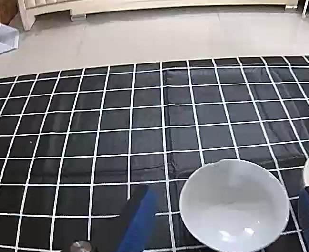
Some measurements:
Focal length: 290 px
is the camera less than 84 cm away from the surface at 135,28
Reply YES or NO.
NO
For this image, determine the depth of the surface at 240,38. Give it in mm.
1418 mm
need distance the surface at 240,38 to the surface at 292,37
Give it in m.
0.315 m
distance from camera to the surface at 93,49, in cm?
140.2 cm
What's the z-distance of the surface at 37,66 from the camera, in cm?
134.8 cm
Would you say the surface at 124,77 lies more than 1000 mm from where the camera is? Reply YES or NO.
NO
